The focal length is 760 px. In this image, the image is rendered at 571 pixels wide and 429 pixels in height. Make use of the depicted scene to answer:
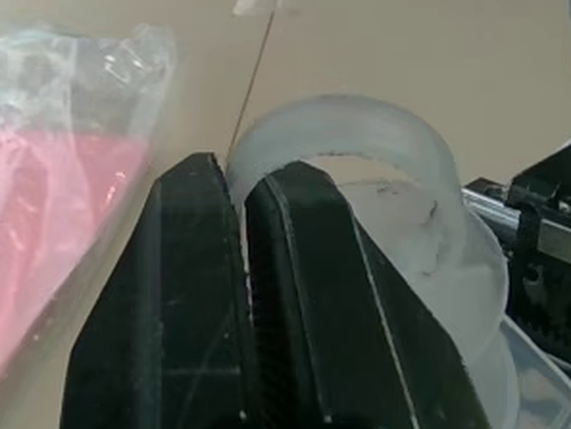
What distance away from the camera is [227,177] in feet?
0.320

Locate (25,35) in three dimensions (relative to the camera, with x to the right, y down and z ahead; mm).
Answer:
(-178, -123, 495)

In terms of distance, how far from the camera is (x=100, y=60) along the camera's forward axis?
47.3 centimetres

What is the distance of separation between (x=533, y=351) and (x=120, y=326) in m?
0.093

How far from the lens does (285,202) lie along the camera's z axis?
0.081 meters

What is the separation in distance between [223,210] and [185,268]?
0.035ft

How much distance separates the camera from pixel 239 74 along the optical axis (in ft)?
1.648

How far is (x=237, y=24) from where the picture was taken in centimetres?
55.5

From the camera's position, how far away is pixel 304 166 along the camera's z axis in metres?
0.093

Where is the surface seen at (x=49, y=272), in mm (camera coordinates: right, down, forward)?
(-117, 29, 368)

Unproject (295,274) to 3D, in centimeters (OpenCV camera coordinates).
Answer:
(0.1, 0.5, 7.2)

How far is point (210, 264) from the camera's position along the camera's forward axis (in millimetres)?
70

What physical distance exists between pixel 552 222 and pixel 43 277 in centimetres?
26.7

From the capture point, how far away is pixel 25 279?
0.363m

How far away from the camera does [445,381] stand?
6.6cm
